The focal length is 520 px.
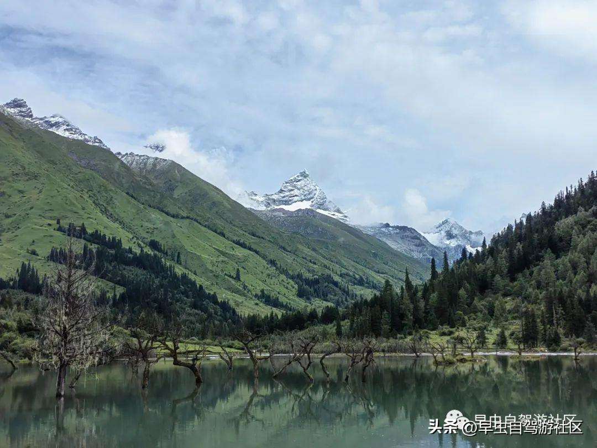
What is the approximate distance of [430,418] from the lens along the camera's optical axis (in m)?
45.8

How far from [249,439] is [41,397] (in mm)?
34632

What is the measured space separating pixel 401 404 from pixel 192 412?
21.8 metres

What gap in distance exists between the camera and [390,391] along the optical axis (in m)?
66.5

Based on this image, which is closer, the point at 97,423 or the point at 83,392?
the point at 97,423

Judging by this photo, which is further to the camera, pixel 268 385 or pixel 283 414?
pixel 268 385

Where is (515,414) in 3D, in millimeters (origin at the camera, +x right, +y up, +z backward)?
(19179, -16834, -45688)

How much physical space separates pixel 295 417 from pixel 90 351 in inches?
1104

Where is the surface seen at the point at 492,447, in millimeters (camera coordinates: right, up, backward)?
(12735, -14655, -33875)

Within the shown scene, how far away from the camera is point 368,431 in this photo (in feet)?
135

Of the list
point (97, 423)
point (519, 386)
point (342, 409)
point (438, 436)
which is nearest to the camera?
point (438, 436)

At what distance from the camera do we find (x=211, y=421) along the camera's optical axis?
153 ft

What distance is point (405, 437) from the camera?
1506 inches

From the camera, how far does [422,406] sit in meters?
53.0

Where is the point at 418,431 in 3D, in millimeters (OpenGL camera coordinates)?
(9320, -16165, -40250)

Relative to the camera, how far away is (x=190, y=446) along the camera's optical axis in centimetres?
3666

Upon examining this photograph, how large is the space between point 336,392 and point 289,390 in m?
7.89

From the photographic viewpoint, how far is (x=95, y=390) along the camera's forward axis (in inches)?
2761

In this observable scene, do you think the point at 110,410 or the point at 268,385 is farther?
the point at 268,385

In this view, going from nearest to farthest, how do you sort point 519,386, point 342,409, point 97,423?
point 97,423, point 342,409, point 519,386

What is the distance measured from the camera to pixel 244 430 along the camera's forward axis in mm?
42906

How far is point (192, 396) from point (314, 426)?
26.0 m

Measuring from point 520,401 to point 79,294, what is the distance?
48.5m
